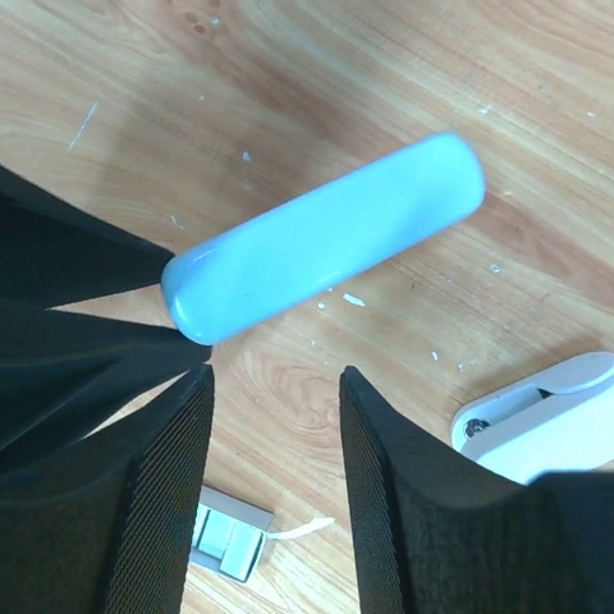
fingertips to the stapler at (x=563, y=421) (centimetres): 10
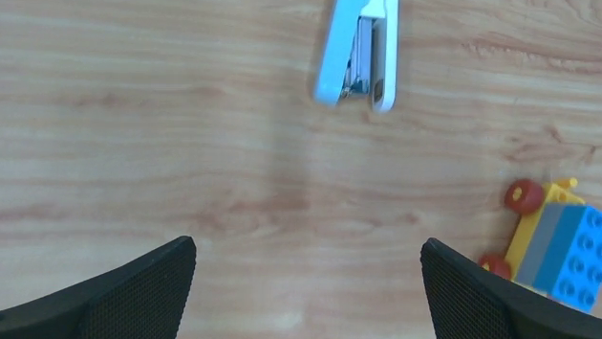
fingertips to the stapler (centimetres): 18
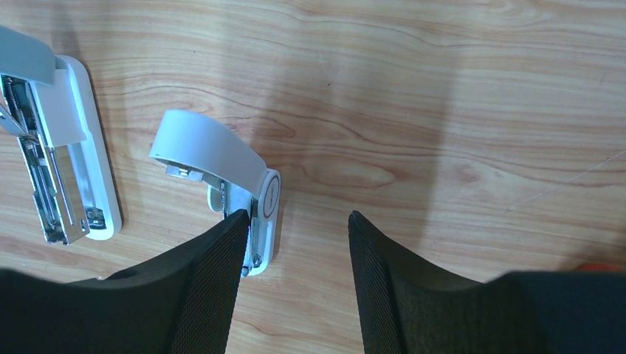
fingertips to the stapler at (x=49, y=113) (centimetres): 13
